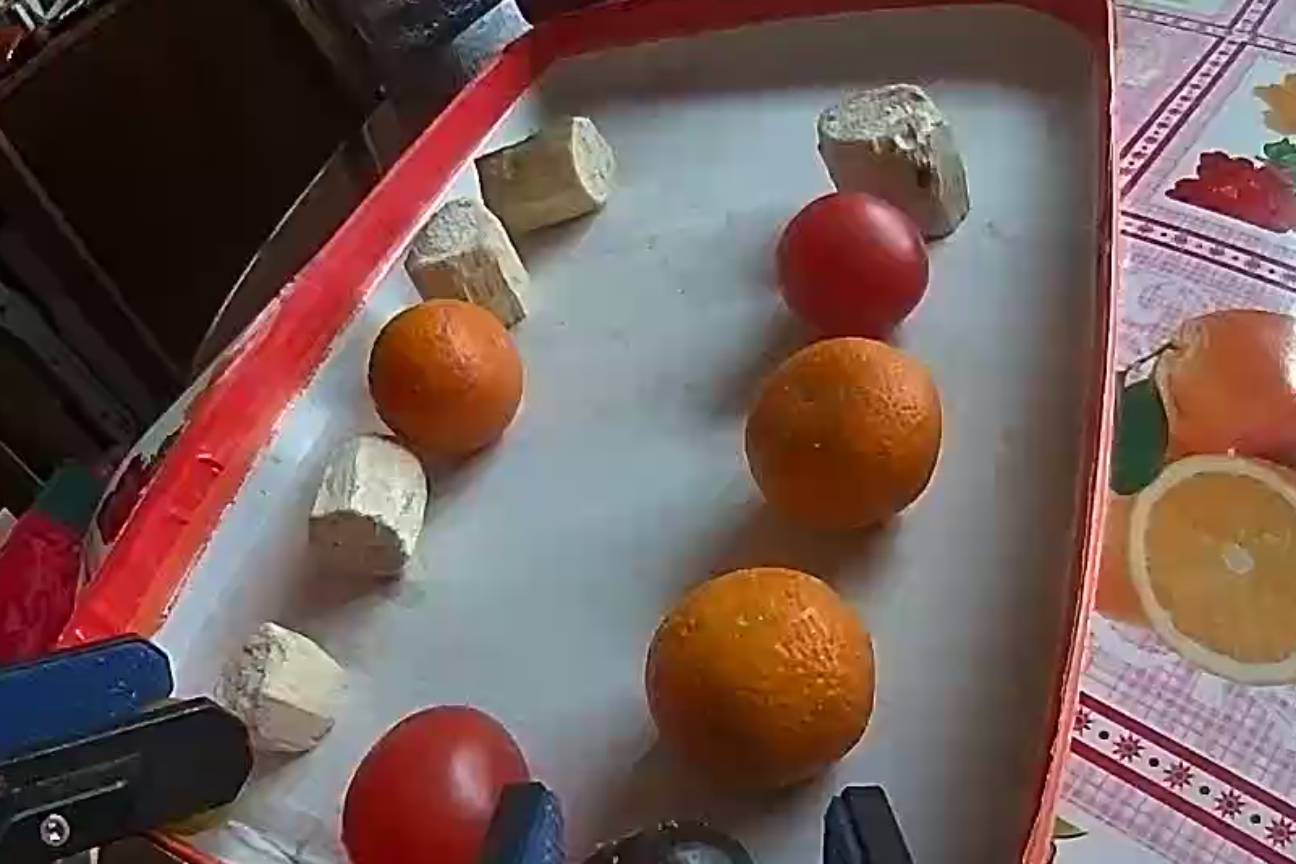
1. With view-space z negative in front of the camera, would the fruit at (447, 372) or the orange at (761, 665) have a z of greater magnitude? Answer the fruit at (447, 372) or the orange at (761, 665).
the fruit
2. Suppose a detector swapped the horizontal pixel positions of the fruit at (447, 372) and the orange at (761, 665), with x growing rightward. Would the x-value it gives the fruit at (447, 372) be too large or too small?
too large
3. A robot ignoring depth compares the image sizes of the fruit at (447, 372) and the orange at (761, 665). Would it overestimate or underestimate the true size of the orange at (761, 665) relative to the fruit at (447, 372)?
overestimate
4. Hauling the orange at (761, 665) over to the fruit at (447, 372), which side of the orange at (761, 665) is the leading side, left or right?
left
